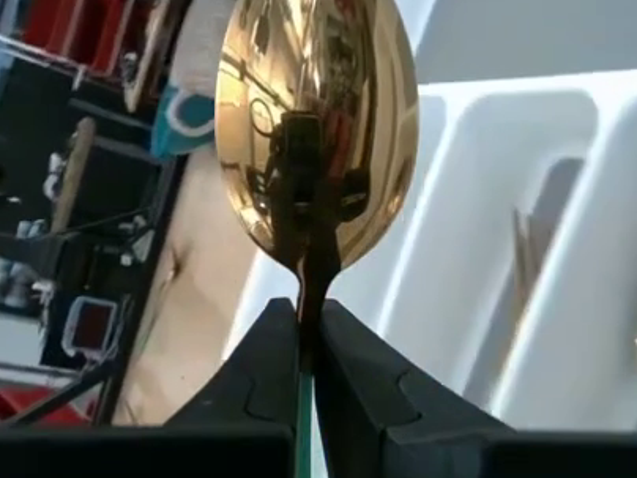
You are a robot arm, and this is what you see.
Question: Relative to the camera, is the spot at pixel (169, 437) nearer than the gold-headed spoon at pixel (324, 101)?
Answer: yes

